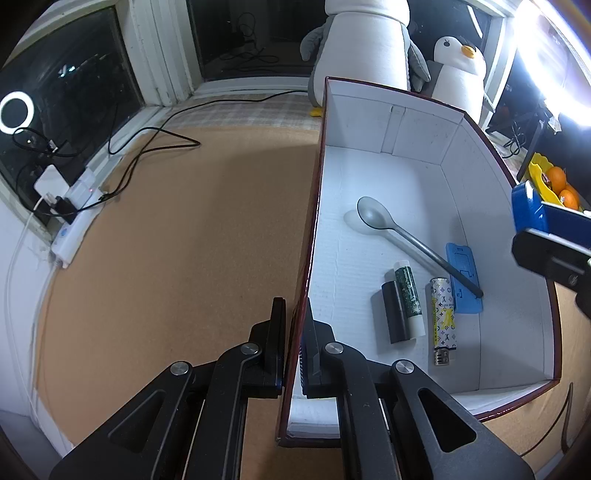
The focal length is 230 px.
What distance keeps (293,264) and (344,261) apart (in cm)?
4.7

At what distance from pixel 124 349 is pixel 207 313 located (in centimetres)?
10.4

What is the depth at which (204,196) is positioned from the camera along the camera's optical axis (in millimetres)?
256

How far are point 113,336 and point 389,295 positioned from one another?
0.273 meters

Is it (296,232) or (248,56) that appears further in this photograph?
(248,56)

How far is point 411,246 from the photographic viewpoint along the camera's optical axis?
0.212 m

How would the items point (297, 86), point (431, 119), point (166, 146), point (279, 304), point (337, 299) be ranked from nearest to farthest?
point (279, 304)
point (337, 299)
point (431, 119)
point (166, 146)
point (297, 86)

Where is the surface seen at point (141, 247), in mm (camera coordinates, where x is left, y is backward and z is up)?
(173, -222, -2)

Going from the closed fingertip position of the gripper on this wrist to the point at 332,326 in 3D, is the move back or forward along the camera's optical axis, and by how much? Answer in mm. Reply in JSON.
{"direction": "forward", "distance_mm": 46}

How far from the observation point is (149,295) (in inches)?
7.63

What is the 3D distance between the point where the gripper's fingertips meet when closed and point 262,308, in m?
0.065

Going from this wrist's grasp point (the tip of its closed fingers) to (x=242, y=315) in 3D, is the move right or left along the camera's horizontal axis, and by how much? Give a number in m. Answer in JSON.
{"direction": "left", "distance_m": 0.041}

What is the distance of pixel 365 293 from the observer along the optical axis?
0.623 feet

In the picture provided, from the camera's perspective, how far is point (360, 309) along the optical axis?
18.3 centimetres

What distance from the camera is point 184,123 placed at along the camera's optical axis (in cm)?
36.4

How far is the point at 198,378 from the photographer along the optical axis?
67 millimetres

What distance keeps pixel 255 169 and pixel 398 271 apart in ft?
0.676

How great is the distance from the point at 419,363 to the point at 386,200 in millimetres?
178

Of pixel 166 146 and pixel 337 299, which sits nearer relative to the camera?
pixel 337 299

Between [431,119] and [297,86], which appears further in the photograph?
[297,86]

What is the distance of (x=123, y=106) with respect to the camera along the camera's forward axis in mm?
332

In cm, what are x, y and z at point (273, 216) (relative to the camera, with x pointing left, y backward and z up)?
(1.8, -23.7, 3.0)

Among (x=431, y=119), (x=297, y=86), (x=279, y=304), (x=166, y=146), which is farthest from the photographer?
(x=297, y=86)

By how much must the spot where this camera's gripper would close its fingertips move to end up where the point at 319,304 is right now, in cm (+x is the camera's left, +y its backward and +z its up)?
(-2.4, -5.6, -1.4)

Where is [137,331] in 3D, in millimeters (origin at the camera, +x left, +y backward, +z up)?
(150, -174, -84)

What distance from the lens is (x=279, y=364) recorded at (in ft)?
0.245

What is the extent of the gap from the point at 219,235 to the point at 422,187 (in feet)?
0.841
